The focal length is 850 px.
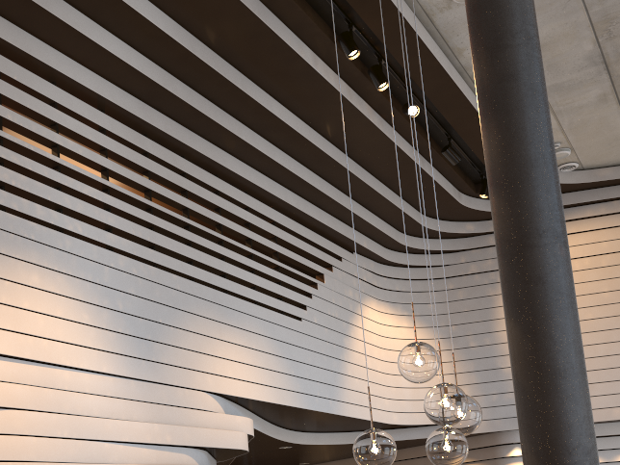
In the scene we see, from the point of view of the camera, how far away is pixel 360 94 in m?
9.27

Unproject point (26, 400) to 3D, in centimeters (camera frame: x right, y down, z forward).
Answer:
(-196, 114, 565)

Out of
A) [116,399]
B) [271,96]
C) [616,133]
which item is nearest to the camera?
[116,399]

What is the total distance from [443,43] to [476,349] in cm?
512

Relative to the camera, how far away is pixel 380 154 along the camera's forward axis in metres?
10.3

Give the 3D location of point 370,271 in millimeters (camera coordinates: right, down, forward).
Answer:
(847, 564, 12177)

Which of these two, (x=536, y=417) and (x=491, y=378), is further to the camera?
(x=491, y=378)

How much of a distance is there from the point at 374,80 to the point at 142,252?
117 inches

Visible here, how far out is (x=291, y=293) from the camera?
9.79 m

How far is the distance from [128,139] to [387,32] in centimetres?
255

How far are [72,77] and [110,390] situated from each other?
99.0 inches

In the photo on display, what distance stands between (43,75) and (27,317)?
207 cm

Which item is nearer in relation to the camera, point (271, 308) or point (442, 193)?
point (271, 308)

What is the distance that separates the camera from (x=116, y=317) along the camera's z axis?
267 inches

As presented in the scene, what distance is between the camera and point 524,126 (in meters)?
4.88

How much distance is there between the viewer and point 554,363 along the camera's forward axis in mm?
4444

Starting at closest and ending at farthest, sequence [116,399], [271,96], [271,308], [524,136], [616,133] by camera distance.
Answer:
[524,136] < [116,399] < [271,96] < [271,308] < [616,133]

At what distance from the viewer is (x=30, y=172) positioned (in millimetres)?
6362

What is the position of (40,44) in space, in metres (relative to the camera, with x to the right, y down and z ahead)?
(-2.07, -1.43, 6.70)

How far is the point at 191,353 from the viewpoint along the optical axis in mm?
7624

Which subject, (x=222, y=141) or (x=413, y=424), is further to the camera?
(x=413, y=424)

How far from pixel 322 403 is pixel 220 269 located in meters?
2.40

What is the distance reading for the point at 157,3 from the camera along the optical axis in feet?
23.3
